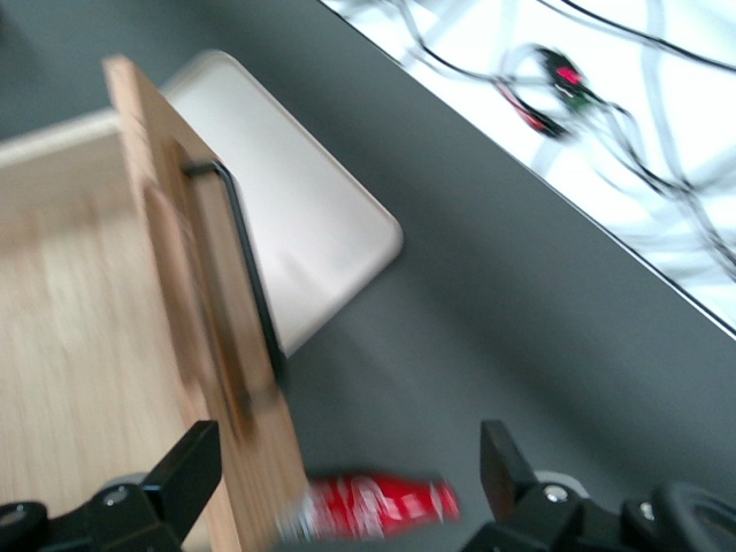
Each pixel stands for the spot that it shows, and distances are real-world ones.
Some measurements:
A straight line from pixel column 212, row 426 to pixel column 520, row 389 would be 44.0 cm long.
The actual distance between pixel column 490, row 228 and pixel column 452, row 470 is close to 28.8 cm.
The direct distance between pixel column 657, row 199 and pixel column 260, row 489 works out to 54.1 cm.
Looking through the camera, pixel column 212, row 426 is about 13.7 cm away.
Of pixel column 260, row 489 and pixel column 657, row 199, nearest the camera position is pixel column 260, row 489.
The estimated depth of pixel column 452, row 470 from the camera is 50.3 cm.
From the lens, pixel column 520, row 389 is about 50.9 cm away.
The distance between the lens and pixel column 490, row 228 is 54.0 cm.
